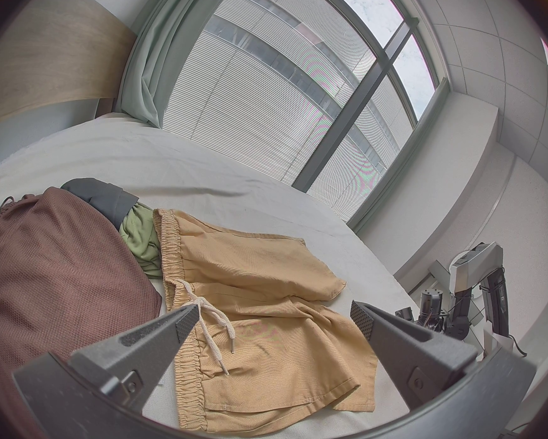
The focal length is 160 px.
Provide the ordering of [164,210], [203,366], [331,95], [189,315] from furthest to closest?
[331,95]
[164,210]
[203,366]
[189,315]

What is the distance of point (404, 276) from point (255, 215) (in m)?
2.476

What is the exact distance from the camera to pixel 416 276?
1.760 metres

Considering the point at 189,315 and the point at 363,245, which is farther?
the point at 363,245

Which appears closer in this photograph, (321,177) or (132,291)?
(132,291)

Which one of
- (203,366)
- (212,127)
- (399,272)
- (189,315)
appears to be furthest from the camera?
(399,272)

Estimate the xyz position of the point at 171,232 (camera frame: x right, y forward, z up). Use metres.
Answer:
(-0.156, 0.222, -0.018)

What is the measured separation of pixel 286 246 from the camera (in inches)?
18.20

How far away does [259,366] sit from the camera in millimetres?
178

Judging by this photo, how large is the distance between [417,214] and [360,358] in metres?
1.952

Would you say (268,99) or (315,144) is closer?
(268,99)

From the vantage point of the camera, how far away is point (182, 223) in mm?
245

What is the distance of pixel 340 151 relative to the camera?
1.438 meters

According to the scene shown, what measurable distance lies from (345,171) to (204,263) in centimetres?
170.3

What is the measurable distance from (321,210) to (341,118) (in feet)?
2.873

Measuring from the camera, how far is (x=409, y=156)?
1.574 m

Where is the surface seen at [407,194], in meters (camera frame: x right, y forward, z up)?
(1.611, 1.626, 0.311)

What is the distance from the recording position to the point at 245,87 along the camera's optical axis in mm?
915

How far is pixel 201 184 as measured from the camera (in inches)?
20.22

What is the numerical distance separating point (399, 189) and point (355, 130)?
38.55 inches

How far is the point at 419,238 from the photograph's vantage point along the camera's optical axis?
4.785 ft

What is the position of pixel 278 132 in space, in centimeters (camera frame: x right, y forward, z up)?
(3.8, 120.7, 69.4)

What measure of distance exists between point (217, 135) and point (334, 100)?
1056 mm
